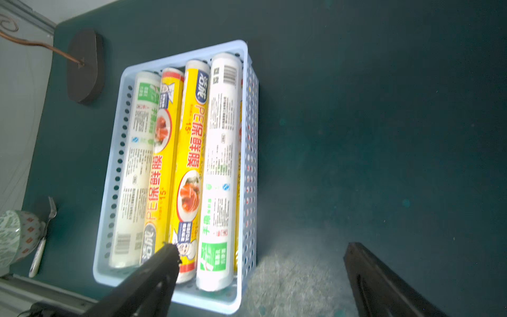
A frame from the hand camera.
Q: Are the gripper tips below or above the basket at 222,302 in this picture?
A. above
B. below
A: A
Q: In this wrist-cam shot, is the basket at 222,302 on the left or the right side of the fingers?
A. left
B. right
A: A
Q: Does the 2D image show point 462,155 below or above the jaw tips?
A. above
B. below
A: A
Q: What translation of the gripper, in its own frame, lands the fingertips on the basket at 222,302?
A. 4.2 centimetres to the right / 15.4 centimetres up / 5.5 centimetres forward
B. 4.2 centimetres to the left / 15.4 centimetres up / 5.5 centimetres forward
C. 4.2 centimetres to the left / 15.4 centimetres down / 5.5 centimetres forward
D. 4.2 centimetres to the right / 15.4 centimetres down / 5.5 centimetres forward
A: C
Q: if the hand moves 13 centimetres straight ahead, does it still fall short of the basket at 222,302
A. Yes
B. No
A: B
